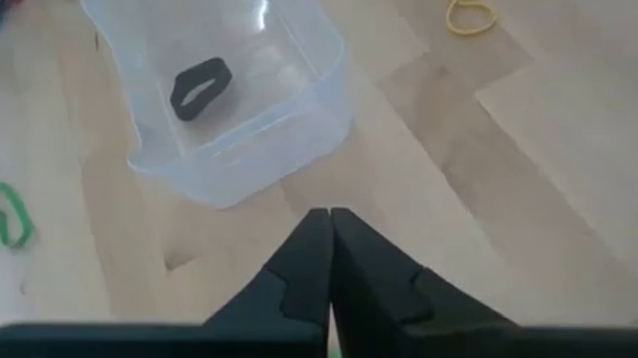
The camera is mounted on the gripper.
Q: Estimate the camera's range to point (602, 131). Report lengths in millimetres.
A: approximately 286 mm
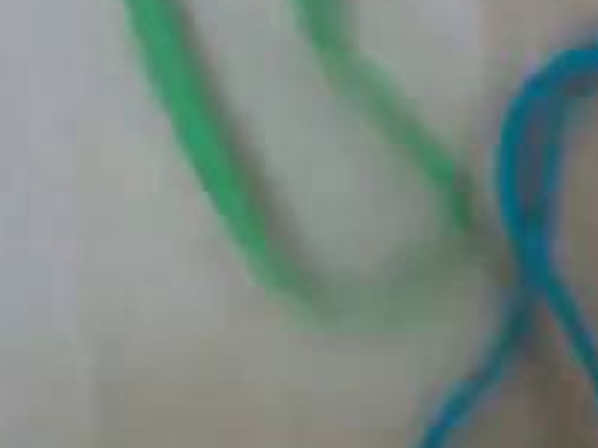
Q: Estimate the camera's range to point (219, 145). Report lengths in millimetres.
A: approximately 114 mm
